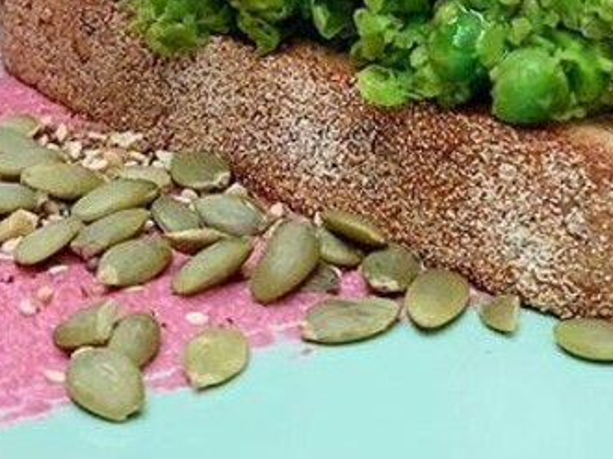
The pumpkin seed at (348, 320) is at a depth of thirteen inches.
